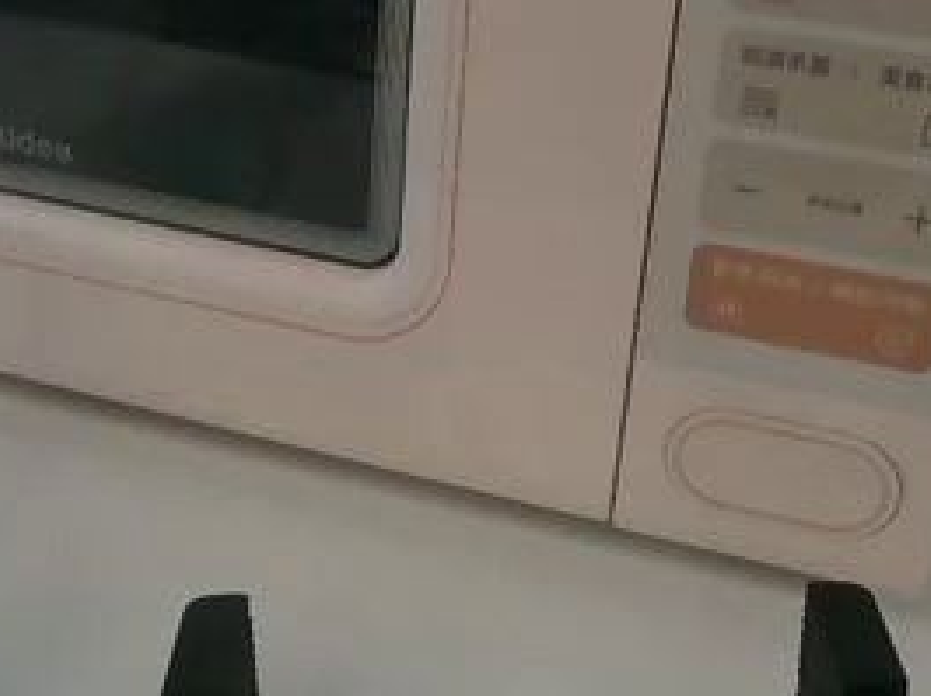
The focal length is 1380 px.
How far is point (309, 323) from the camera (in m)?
0.37
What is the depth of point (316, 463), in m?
0.40
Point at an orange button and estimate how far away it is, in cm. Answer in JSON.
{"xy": [750, 295], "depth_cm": 32.6}
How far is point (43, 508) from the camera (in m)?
0.37
